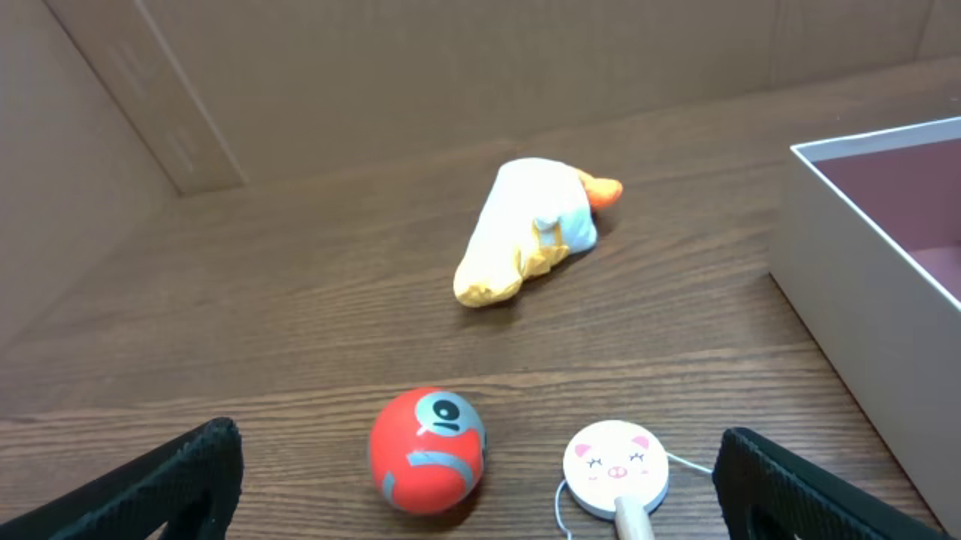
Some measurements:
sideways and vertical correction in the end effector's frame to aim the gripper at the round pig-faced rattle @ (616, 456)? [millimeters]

right 67 / down 115

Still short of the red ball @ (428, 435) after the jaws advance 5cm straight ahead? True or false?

true

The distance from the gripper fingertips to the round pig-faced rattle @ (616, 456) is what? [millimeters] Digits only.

169

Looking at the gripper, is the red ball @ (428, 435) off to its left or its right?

left

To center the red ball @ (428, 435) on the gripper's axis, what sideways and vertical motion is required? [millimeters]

left 24 / down 92

